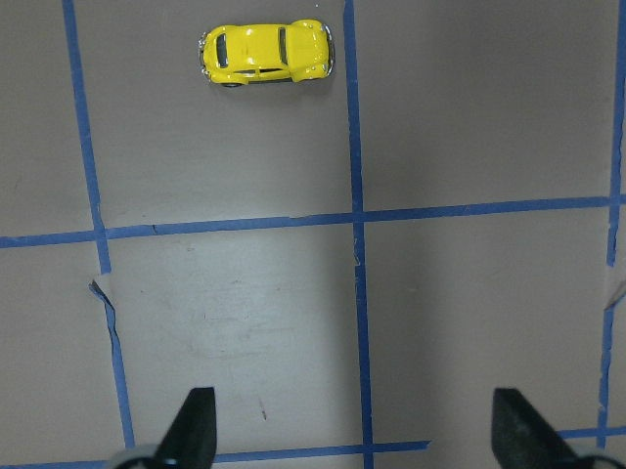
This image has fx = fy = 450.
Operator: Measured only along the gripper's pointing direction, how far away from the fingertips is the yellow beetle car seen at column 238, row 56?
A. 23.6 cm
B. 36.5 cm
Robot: A
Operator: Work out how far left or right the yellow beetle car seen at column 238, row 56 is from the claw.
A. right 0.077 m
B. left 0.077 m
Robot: B
